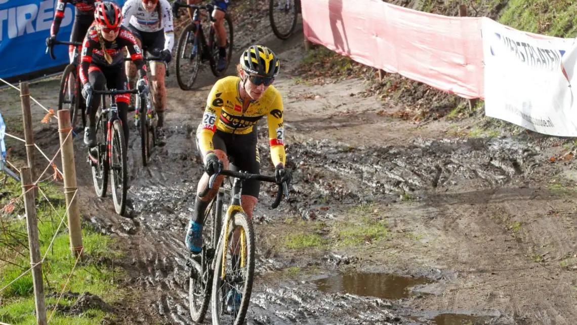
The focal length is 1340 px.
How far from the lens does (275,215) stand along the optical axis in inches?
684

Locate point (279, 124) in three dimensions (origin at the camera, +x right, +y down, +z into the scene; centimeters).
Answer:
(-8, -33, 1177)

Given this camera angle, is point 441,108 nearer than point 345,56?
Yes

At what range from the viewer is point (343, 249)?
588 inches

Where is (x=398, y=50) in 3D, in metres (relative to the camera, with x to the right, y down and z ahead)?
(2.09, -2.13, 25.45)

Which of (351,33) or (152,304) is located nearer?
(152,304)

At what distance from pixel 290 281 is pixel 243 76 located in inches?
122

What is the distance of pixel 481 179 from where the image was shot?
1802cm

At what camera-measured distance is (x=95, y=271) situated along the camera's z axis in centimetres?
1420

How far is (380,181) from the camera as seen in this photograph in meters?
18.6

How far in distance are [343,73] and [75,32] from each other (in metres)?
8.30

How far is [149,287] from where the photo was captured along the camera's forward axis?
13.6 meters

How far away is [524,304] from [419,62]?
42.1 feet

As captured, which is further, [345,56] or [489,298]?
[345,56]

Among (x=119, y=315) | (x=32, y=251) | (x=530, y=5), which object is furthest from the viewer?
(x=530, y=5)

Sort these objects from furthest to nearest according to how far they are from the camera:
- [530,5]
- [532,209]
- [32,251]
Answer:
[530,5] → [532,209] → [32,251]

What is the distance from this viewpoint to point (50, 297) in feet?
41.9

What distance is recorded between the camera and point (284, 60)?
31.7 meters

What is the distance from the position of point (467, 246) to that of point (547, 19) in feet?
27.5

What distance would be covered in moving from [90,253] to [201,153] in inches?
168

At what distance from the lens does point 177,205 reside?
59.9 feet

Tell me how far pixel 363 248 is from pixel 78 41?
31.1 feet

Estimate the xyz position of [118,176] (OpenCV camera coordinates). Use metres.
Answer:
(-2.26, 0.19, 17.77)
